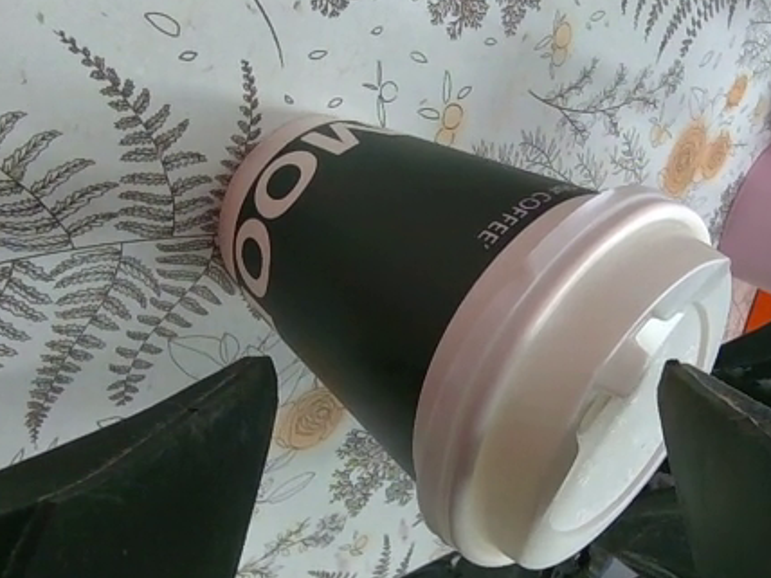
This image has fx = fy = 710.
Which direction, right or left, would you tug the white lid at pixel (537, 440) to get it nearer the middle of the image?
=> Left
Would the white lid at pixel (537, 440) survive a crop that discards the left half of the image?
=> Yes
